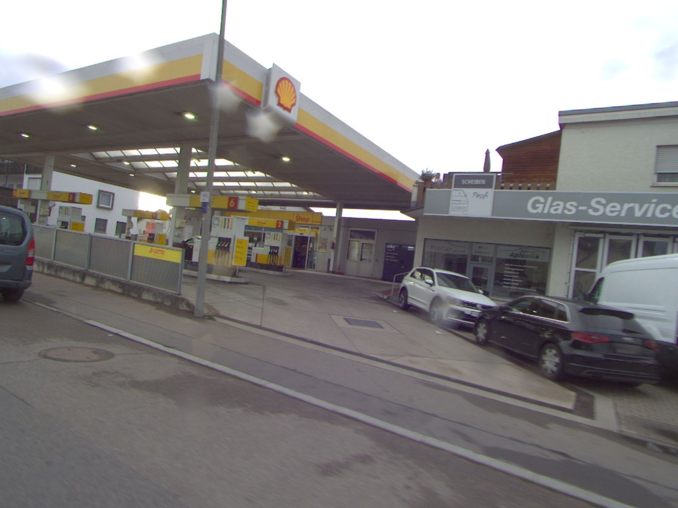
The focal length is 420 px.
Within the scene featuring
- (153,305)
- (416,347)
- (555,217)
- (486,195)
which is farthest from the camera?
(486,195)

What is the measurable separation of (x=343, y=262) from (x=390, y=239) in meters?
3.54

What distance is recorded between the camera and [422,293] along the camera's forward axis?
1363 cm

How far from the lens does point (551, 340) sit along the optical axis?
730 centimetres

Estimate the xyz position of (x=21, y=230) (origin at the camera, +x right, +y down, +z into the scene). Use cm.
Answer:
(-603, -43, 809)

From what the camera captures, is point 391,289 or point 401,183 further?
point 391,289

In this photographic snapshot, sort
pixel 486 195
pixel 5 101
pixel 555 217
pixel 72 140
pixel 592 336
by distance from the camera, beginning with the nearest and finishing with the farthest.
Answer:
pixel 592 336, pixel 555 217, pixel 486 195, pixel 5 101, pixel 72 140

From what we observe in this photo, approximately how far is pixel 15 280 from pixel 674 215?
1605cm

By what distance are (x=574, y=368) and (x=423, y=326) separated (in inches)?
199

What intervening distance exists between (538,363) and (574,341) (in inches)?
42.1

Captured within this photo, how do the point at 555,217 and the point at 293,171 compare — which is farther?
the point at 293,171

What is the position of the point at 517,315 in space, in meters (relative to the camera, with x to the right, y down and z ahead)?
(3.74, 1.24, 8.64)

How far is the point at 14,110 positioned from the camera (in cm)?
1487

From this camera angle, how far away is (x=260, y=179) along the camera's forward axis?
23656 millimetres

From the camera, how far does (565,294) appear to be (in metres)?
13.9

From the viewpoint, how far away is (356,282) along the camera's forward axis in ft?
75.0

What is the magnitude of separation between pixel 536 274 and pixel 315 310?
1395 cm

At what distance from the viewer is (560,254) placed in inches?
555

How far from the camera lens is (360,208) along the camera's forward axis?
28.0m

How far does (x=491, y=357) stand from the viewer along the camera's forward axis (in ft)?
28.2

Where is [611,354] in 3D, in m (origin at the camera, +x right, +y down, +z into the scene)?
(4.49, 1.60, 6.74)

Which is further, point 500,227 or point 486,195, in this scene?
point 500,227

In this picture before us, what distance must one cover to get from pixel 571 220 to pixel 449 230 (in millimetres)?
4937
